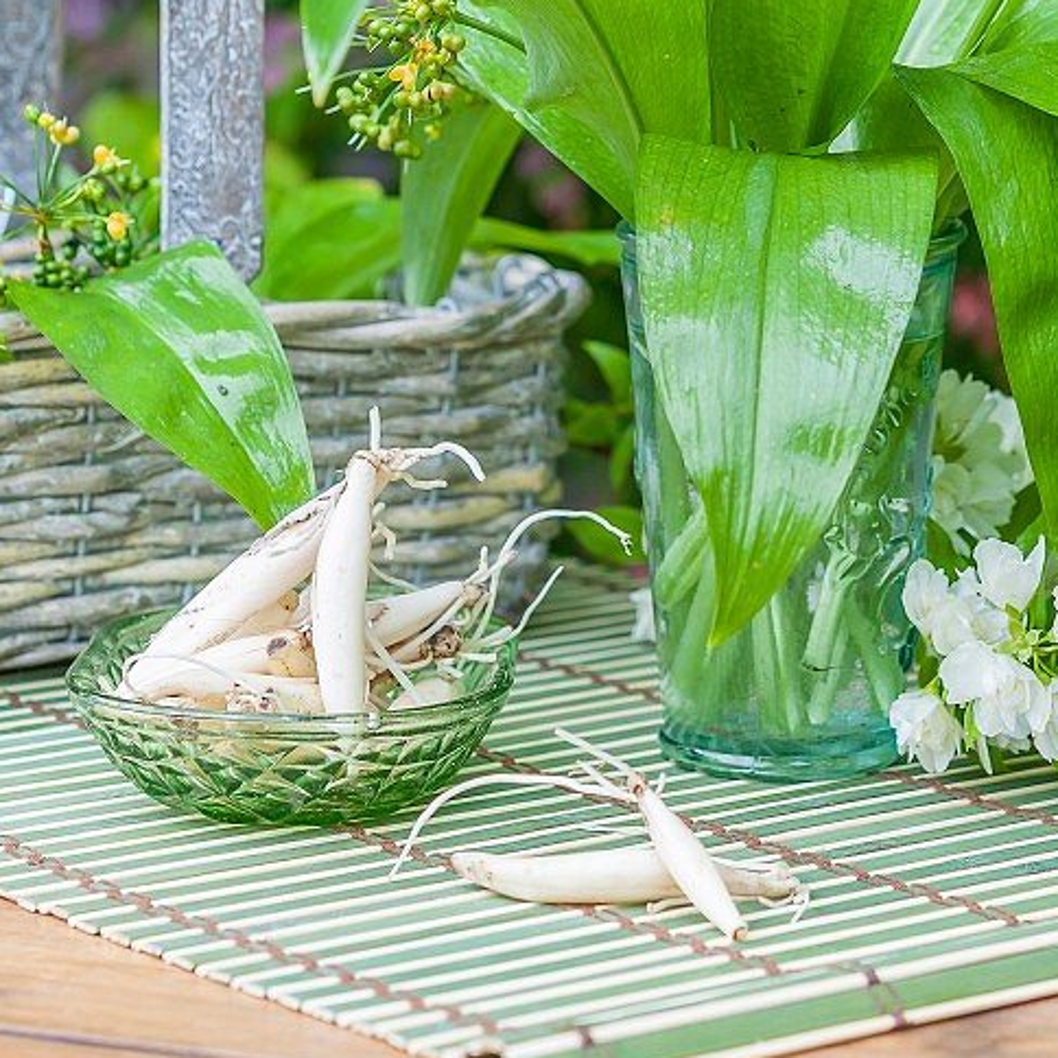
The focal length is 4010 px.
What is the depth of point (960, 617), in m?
0.936
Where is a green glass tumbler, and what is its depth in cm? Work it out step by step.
Location: (820, 606)
Opposite edges: (748, 774), (949, 226)
Size in pixels = √((949 - 748)² + (774 - 226)²) = 584 px
Physical size ≈ 14.1 cm
Depth = focal length · physical size / size in pixels = 4010 · 14.1 / 584 = 96.8 cm
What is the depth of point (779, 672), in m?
0.965
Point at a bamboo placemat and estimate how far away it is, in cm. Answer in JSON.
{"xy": [562, 969], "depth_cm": 85.3}
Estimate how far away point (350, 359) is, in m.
1.045
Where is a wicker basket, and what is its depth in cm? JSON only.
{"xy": [38, 433], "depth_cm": 101.5}
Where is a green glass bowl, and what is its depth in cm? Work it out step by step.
Location: (280, 744)
Opposite edges: (88, 729), (468, 753)
Size in pixels = √((468 - 88)² + (753 - 729)²) = 381 px
Physical size ≈ 8.8 cm
Depth = focal length · physical size / size in pixels = 4010 · 8.8 / 381 = 92.6 cm
